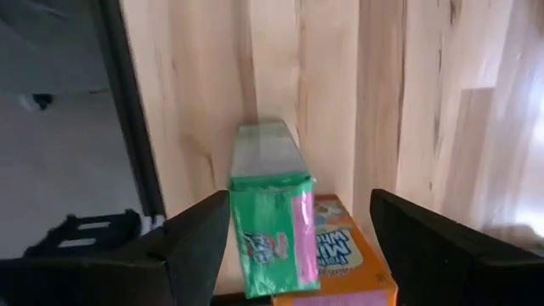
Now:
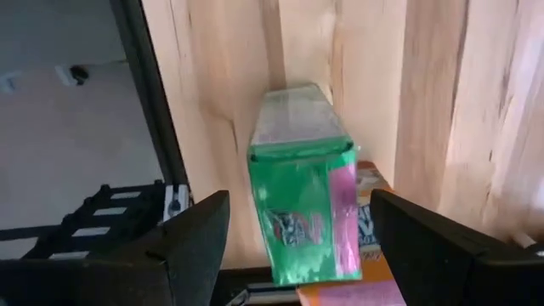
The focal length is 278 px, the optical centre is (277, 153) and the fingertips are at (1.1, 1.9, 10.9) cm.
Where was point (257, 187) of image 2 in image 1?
[235, 212]
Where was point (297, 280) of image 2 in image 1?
[265, 292]
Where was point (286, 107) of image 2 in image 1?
[258, 143]
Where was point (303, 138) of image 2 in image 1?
[272, 171]
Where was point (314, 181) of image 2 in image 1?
[281, 207]
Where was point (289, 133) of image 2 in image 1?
[260, 166]
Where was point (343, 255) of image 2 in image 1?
[304, 269]
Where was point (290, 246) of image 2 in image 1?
[260, 263]
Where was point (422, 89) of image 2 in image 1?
[372, 133]
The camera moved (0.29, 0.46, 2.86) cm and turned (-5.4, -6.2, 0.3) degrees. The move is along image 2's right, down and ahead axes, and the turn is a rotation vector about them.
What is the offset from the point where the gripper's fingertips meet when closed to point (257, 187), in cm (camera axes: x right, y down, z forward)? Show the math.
In image 1: (235, 212)
Lens distortion: small
Without the rotation = (235, 212) rotated by (5.4, 6.2, -0.3) degrees = (266, 185)
Parallax in x = 266 - 257 = 9 px, too small to triangulate
Depth by eye: about 11.2 cm
Right of the camera = (x - centre x) * depth / focal length = (257 - 277) * 11.2 / 278 = -0.8 cm
Down from the camera = (y - centre y) * depth / focal length = (187 - 153) * 11.2 / 278 = 1.4 cm
Offset = (right, down, depth) - fingertips = (-0.8, 1.4, 11.2) - (1.1, 1.9, 10.9) = (-1.9, -0.5, 0.3) cm
Is that point where the fingertips would close? yes
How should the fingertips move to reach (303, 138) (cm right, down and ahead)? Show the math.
In image 1: (272, 171)
Lens distortion: small, but the shift is too small to rely on once the turn is undone
Depth by eye: about 11.6 cm
Right of the camera = (x - centre x) * depth / focal length = (303 - 277) * 11.6 / 278 = 1.1 cm
Down from the camera = (y - centre y) * depth / focal length = (138 - 153) * 11.6 / 278 = -0.6 cm
Offset = (right, down, depth) - fingertips = (1.1, -0.6, 11.6) - (1.1, 1.9, 10.9) = (0.0, -2.5, 0.7) cm
Is that point where the fingertips would close? no
